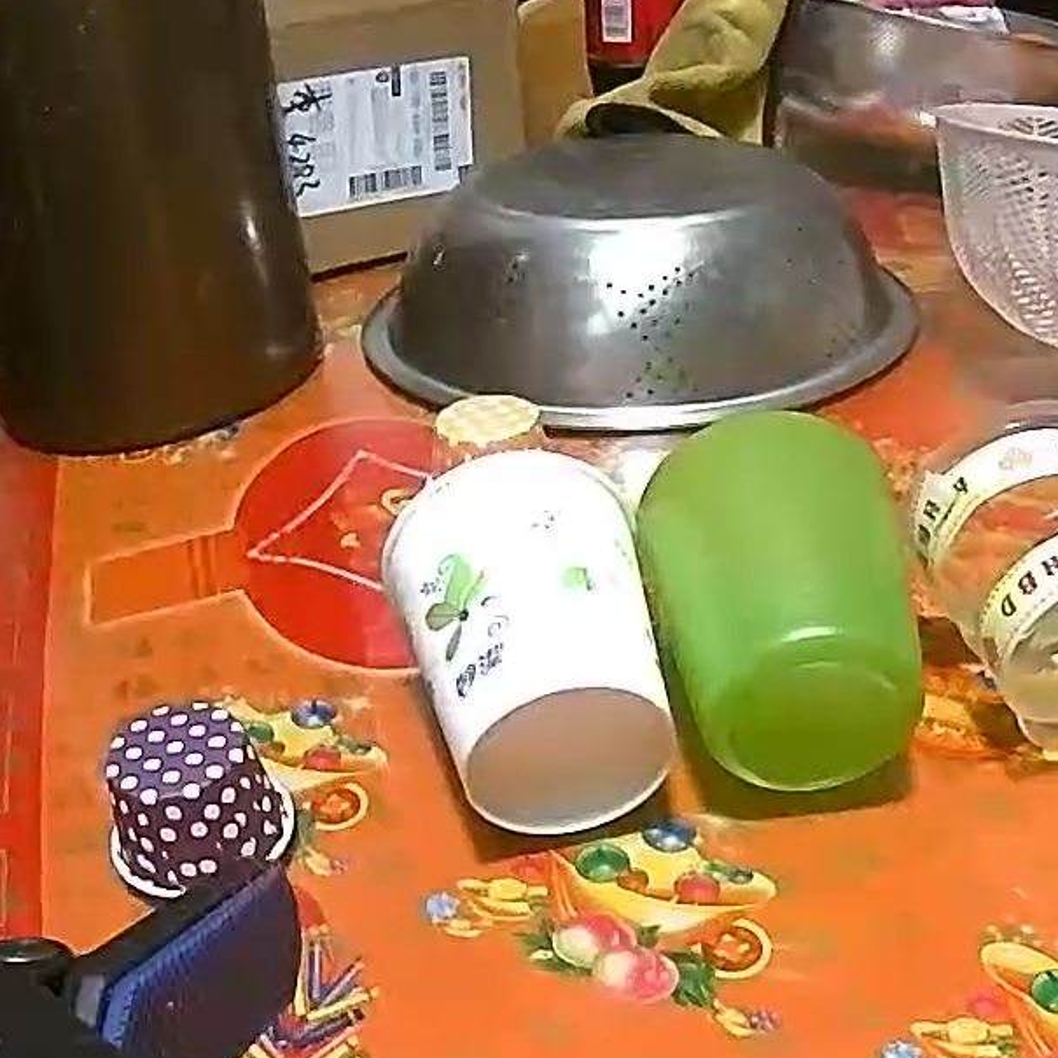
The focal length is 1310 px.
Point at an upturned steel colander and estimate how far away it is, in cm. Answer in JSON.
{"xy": [642, 291], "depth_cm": 51.3}
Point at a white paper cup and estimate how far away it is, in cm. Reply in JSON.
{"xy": [525, 640], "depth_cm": 29.9}
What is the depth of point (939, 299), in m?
0.622
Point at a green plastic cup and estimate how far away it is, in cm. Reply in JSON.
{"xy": [782, 600], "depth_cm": 31.1}
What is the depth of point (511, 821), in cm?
30.8
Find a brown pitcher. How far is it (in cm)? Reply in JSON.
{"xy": [114, 133], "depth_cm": 45.9}
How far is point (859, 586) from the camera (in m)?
0.317
